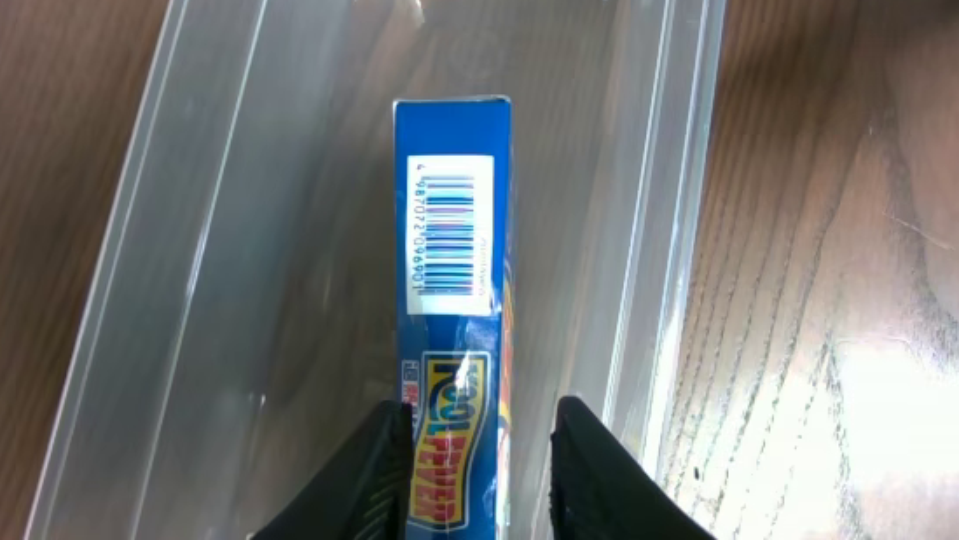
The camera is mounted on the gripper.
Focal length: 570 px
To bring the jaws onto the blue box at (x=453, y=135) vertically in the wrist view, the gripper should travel 35 mm up.
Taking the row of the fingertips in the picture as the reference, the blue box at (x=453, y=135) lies above it.
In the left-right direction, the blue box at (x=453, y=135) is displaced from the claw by 2 mm left.
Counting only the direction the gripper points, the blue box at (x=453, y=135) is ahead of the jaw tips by 52 mm.
